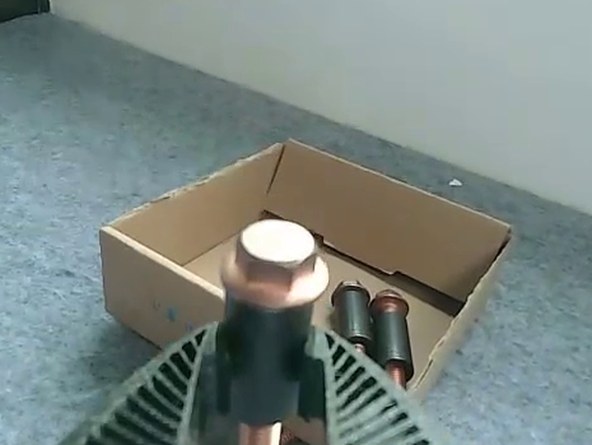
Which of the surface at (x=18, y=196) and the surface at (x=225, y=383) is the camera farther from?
surface at (x=18, y=196)

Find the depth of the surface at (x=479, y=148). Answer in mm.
468

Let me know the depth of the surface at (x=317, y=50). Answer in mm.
519

